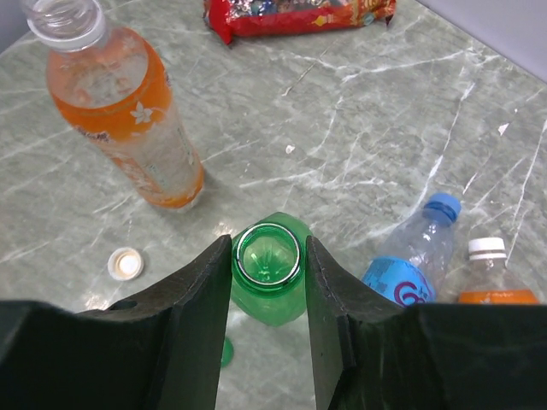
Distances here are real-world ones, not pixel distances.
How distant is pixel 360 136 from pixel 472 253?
0.542 feet

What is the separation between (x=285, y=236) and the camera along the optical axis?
5.63 inches

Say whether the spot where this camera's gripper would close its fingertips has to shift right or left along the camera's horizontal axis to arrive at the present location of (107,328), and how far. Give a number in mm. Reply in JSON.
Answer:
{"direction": "left", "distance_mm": 18}

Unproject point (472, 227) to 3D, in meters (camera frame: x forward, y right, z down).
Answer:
(0.357, 0.206, 0.026)

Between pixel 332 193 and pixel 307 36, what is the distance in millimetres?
201

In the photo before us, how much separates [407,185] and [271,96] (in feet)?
0.594

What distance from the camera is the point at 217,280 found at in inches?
4.35

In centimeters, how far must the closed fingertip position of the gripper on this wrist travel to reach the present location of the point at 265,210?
19.9

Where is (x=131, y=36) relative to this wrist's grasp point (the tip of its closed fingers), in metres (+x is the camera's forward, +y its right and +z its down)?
(0.030, -0.075, -0.108)

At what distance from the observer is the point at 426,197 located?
0.363m

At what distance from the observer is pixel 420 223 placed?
1.161 feet

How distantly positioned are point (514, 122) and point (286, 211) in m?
0.294

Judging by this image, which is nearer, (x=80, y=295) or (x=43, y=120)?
(x=80, y=295)

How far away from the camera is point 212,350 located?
10.5cm

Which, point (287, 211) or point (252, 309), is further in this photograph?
point (287, 211)

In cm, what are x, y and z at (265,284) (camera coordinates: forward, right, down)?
(13.8, -0.6, 3.4)

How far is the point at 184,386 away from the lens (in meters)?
0.076

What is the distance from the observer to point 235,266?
0.457ft

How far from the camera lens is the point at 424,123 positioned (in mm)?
386

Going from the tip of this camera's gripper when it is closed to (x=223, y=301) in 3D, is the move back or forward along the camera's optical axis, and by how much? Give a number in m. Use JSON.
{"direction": "back", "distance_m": 0.028}

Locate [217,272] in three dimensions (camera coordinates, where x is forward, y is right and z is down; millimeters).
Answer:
(110, -20, 23)

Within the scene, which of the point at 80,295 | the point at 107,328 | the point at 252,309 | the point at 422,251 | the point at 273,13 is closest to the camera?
the point at 107,328

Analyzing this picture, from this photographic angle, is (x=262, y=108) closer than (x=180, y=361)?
No

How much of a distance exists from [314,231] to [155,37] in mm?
295

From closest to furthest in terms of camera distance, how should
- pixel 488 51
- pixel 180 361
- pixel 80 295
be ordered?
pixel 180 361 → pixel 80 295 → pixel 488 51

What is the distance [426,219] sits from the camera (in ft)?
1.118

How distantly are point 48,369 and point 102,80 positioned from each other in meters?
0.164
